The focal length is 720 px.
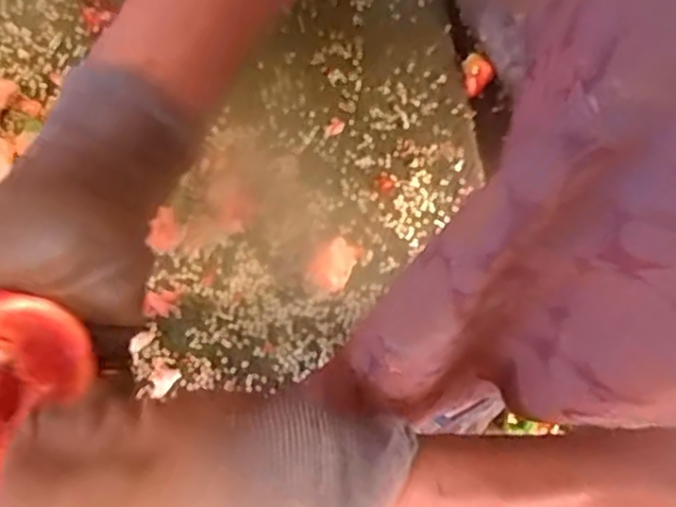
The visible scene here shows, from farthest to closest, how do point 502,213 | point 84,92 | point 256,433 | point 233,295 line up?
point 233,295 → point 84,92 → point 256,433 → point 502,213

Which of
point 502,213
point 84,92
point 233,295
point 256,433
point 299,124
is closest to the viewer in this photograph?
point 502,213

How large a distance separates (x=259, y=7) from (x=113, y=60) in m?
0.067

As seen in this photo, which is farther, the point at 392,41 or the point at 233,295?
the point at 392,41

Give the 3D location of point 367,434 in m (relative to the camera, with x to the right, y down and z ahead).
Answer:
(0.009, 0.062, 0.247)

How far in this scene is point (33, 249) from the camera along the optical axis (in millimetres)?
269

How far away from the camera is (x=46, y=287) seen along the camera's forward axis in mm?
275

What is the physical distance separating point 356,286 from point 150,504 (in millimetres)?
291

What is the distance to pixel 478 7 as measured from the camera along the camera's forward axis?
0.572m

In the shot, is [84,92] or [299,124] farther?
[299,124]

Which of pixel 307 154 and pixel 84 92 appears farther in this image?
pixel 307 154

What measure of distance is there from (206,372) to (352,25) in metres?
0.300

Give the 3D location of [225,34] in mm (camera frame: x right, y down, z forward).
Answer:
(-49, -93, 306)

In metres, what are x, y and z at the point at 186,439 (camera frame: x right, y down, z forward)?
(-0.051, 0.063, 0.235)

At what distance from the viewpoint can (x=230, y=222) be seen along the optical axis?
0.506 metres

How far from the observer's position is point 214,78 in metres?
0.305

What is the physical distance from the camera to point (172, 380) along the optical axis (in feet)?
1.494

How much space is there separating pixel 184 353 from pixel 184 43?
230 mm

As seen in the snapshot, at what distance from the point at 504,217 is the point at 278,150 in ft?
1.334

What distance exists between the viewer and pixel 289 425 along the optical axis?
242 millimetres

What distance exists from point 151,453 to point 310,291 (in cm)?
26.9

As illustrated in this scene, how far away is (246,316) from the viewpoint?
48.2cm

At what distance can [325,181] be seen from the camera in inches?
20.69
